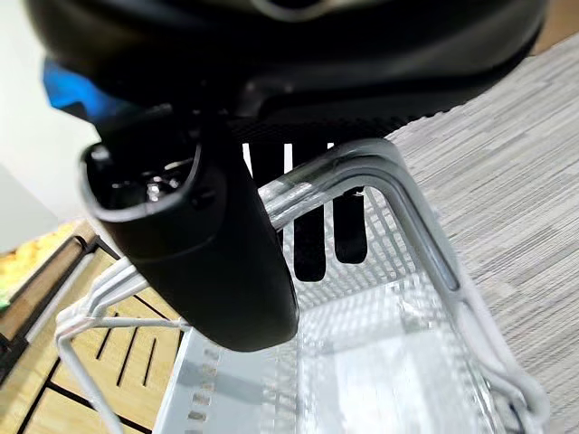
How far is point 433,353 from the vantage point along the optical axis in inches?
12.83

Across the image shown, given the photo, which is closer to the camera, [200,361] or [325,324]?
[200,361]

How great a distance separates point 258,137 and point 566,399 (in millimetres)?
787

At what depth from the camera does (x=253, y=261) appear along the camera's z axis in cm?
6.6

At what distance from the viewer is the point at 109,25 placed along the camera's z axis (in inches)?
1.61

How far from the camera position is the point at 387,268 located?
0.40 m

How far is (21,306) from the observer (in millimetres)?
651

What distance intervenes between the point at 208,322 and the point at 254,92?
0.185 feet

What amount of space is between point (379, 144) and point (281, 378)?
1.221 ft

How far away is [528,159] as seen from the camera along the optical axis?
1035 mm

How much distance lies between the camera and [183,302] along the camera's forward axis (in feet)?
0.22

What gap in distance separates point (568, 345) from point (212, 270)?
2.733ft

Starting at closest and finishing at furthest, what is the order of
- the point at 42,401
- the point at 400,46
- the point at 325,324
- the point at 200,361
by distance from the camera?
the point at 400,46
the point at 200,361
the point at 325,324
the point at 42,401

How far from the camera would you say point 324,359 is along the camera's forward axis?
1.172ft

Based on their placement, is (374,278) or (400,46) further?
(374,278)

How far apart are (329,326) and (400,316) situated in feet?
0.32

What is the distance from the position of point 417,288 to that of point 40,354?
0.84 meters

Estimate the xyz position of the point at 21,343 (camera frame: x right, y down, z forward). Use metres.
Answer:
(-0.596, 0.263, 0.605)

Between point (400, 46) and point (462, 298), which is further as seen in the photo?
point (462, 298)

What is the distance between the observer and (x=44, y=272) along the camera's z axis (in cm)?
77.0

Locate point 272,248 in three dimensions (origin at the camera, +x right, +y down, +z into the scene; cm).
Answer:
(-0.4, 0.6, 7.1)

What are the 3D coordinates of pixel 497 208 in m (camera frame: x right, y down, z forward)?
(0.720, -0.059, 0.944)

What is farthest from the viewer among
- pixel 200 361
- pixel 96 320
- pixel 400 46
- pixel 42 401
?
pixel 42 401
